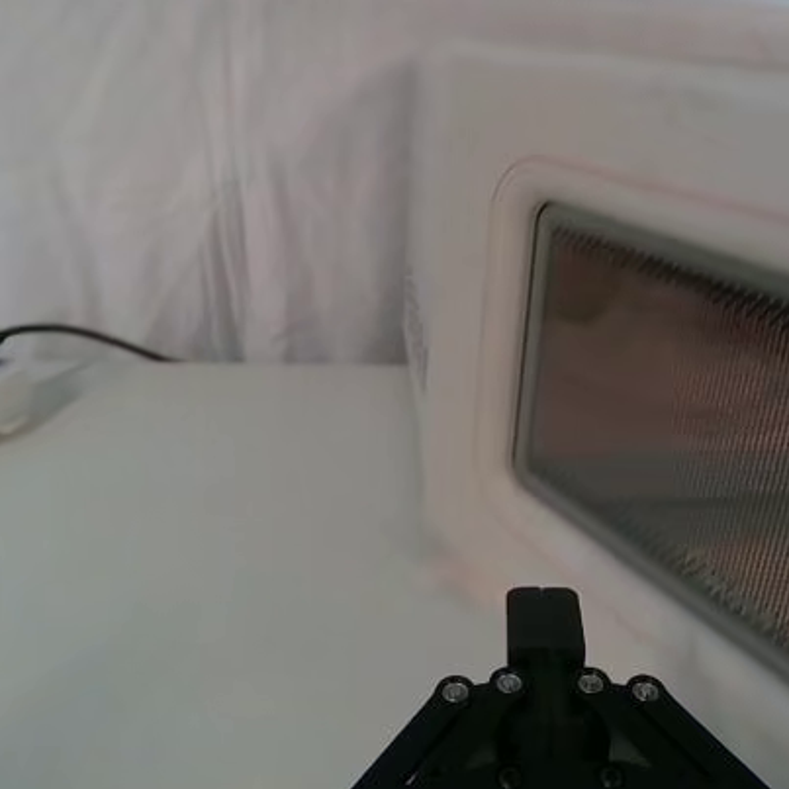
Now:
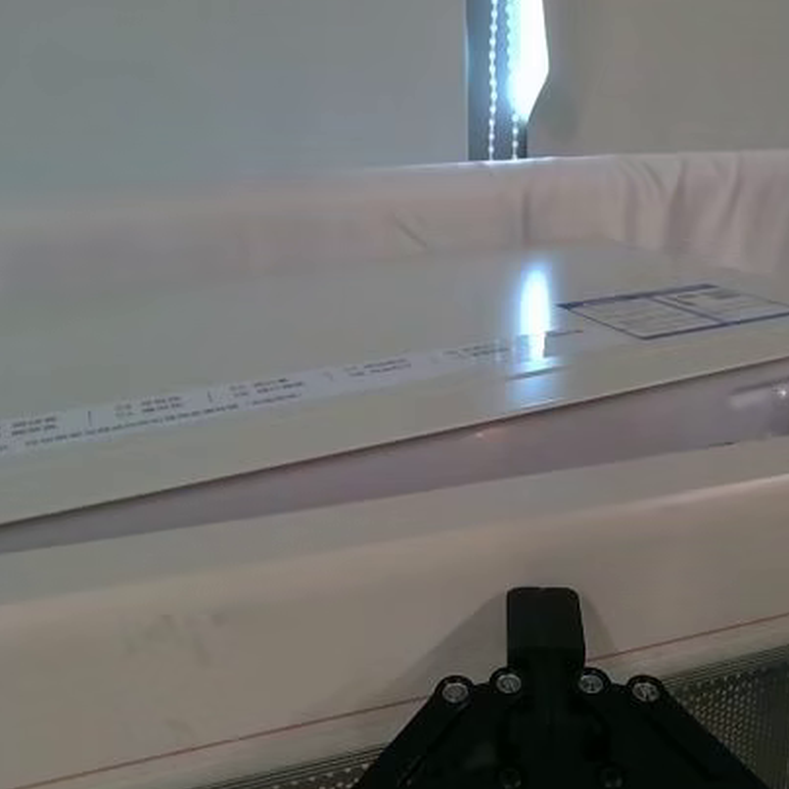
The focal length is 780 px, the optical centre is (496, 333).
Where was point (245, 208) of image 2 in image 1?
[652, 9]
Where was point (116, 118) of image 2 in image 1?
out of view
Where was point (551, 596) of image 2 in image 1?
on the gripper
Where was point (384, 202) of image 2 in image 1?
[752, 22]
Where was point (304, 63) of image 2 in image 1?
out of view
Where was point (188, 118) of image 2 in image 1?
out of view
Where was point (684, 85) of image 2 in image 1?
out of view
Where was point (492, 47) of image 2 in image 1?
out of view
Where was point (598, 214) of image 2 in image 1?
out of view
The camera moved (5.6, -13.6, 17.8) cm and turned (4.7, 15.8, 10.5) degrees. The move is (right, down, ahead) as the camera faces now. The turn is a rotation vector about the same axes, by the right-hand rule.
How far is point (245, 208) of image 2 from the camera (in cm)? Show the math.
In image 1: (652, 9)
Lens distortion: small
Without the rotation = (652, 9) rotated by (-4.7, -15.8, -10.5) degrees = (381, 81)
Disparity in x = 381 - 245 = 136 px
Pixels from centre = 381 - 496 = -115 px
Depth = (focal length * move right - pixels from centre * move ahead) / disparity = (780 * 5.6 - (-115) * 17.8) / 136 = (4368 - (-2047)) / 136 = 6415 / 136 = 47.2 cm
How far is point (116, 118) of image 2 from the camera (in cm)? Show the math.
In image 1: out of view, so can't triangulate
Depth by eye: about 65.0 cm
